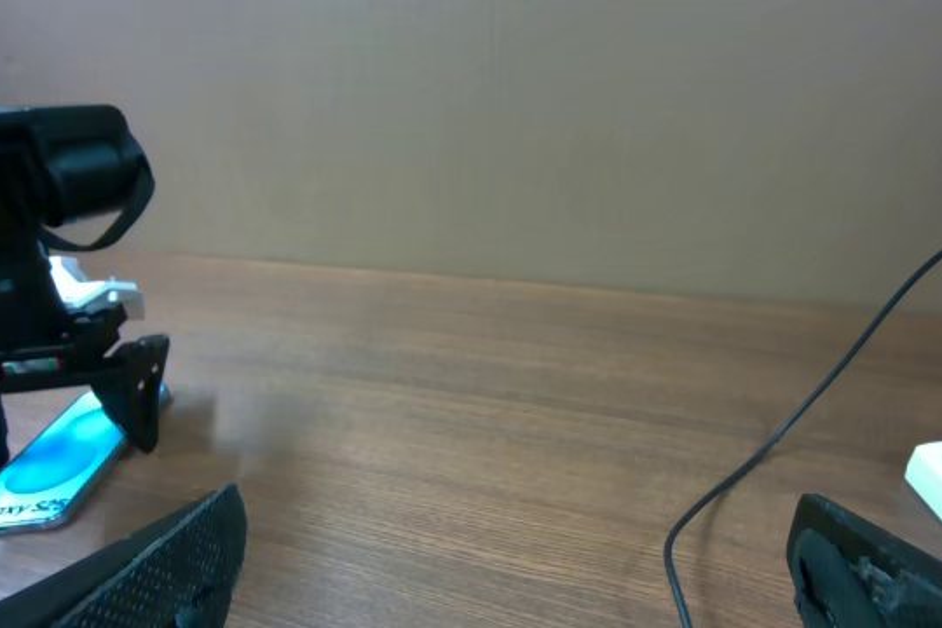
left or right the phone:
left
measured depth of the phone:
35 cm
